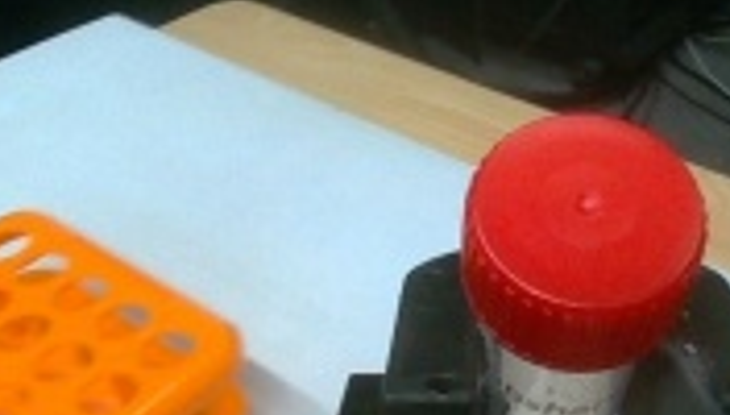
**Question:** Distance from camera to point column 147, row 317 minus distance to the red-capped tube near column 578, row 329: what is it, in cm? Format: JSON
**Answer:** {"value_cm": 24.1}

**Question:** The red-capped tube near column 578, row 329 is how far from point column 723, row 309, in cm? Format: JSON
**Answer:** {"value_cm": 2.2}

**Question:** Calculate the distance from point column 396, row 213 to point column 574, row 217. (in cm) Format: JSON
**Answer:** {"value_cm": 34.8}

**Question:** Of point column 574, row 217 and point column 416, row 118, which sits deeper in the scene? Format: JSON
**Answer:** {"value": "point column 416, row 118"}

**Question:** From the camera, how far is point column 396, row 213, in cm? Format: JSON
**Answer:** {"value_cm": 42.2}

**Question:** Let me know the depth of point column 80, row 126. (in cm) Format: JSON
**Answer:** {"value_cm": 50.2}

